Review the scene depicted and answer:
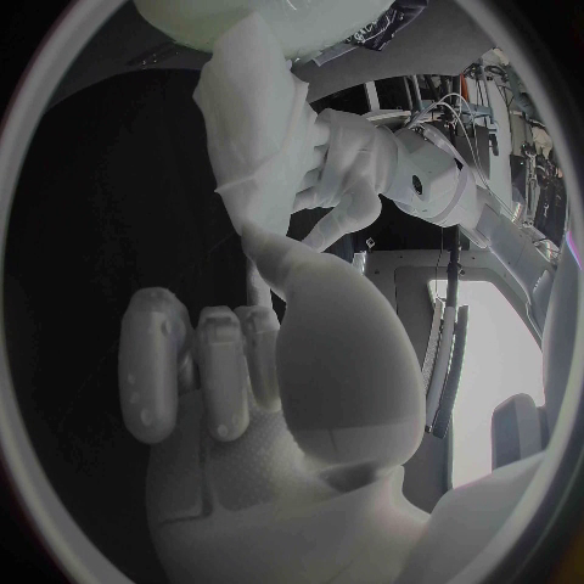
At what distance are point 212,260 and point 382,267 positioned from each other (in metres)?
2.743

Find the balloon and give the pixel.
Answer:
(212,18)

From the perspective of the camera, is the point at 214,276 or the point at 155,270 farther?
the point at 214,276

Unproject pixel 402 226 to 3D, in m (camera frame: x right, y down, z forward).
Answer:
(2.033, -0.925, 2.393)

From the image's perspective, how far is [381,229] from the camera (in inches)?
103.49

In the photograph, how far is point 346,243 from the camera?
248.1cm

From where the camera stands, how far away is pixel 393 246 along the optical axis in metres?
2.653

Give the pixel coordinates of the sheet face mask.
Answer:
(256,122)

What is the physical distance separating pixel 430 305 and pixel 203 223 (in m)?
2.398

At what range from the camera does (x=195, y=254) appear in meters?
0.507

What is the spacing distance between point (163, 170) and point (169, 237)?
0.571ft

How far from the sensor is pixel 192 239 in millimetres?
494

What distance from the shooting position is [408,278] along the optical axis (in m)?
2.082

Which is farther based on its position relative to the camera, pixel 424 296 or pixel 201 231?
pixel 424 296

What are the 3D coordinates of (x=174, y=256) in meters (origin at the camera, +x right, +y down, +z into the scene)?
(-0.358, -0.091, 0.442)

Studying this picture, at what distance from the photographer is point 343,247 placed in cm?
233.8

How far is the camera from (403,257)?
2.422 metres

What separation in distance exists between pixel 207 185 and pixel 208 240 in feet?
0.544

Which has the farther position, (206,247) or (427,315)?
(427,315)
